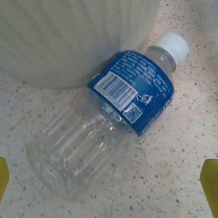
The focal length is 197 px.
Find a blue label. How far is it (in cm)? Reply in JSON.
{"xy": [134, 89], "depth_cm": 14.2}
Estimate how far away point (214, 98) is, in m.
0.193
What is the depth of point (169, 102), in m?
0.156
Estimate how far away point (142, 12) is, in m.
0.145
